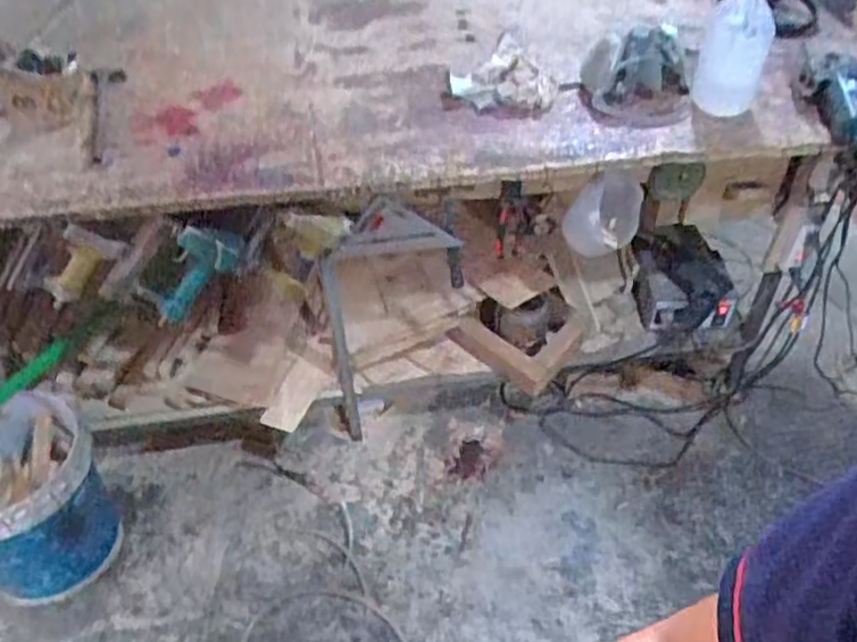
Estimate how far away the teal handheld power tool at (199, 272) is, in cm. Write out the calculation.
Edges: (199, 226), (174, 325)
True size parallel to the image plane ~ 17.4 cm
Size in pixels = sqrt((199 - 174)**2 + (325 - 226)**2) = 102 px
Focal length ~ 750 px
Depth = focal length * true size / size in pixels = 750 * 17.4 / 102 = 127.9 cm
